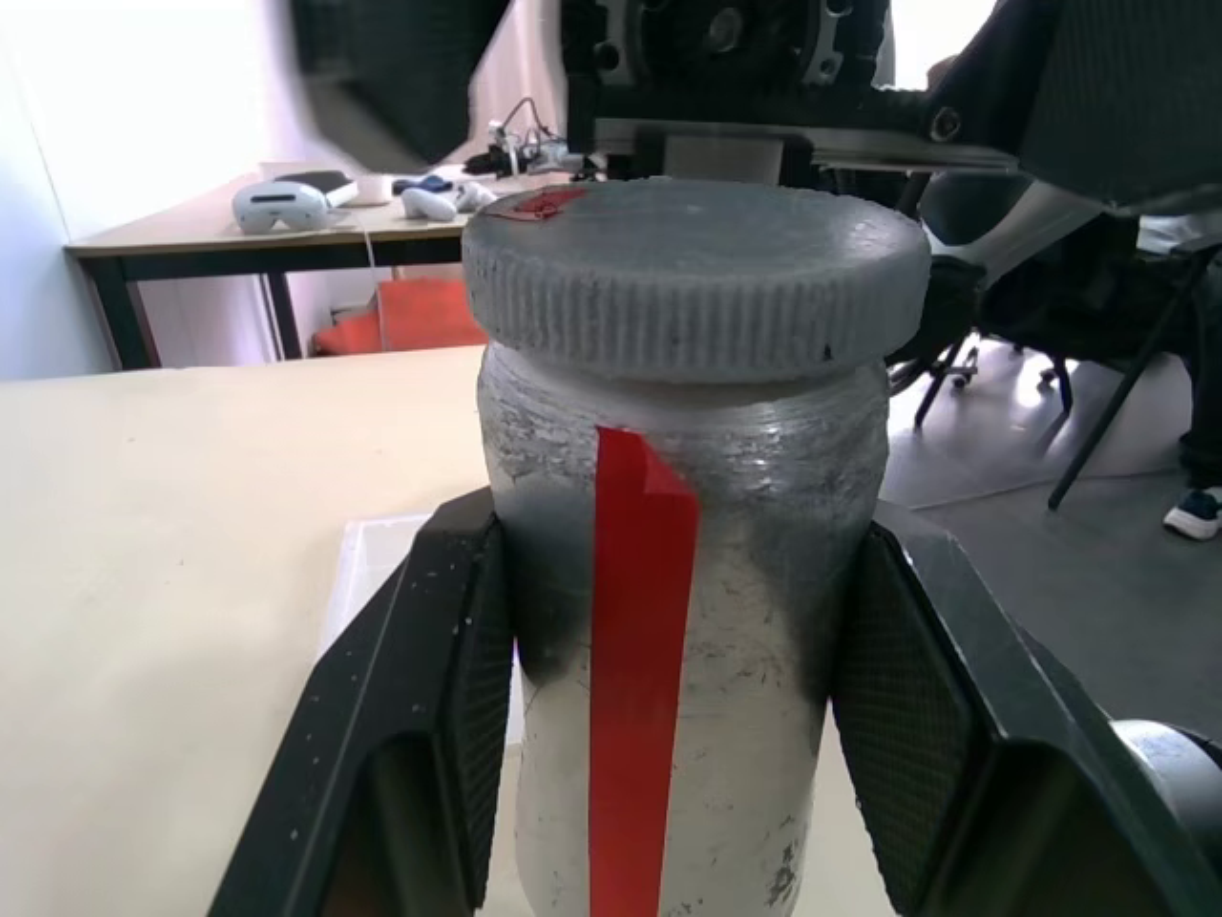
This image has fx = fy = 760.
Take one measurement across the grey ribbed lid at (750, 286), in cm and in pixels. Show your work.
Actual span ≈ 4.3 cm
Edge pixels: (464, 268), (922, 297)
Span in the image = √((922 − 464)² + (297 − 268)²) = 459 px
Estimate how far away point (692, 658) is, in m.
0.074
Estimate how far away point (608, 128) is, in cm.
12.2
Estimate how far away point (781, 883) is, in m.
0.095
